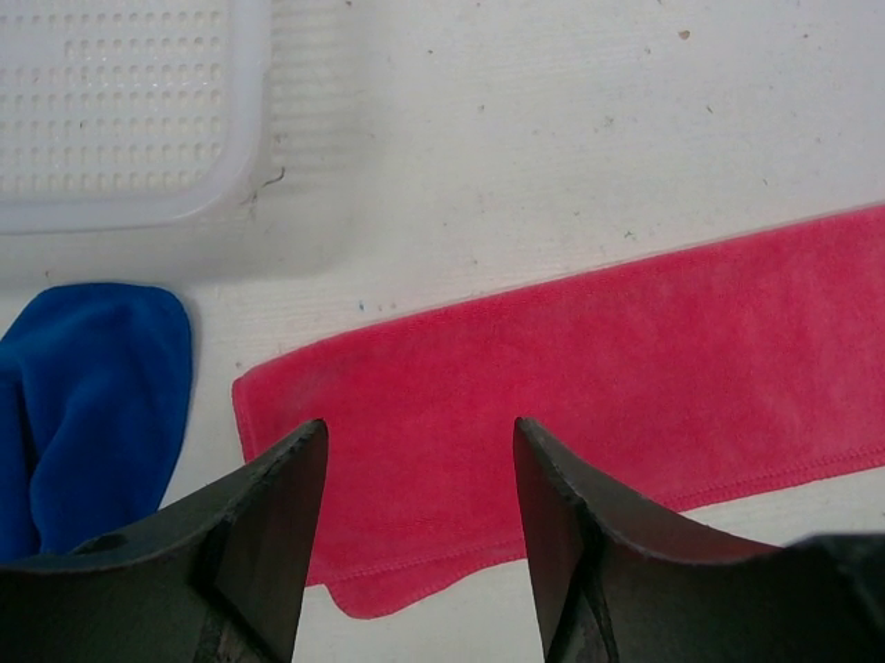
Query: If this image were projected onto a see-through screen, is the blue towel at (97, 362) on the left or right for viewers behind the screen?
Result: right
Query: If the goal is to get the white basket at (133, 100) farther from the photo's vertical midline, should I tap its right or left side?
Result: right
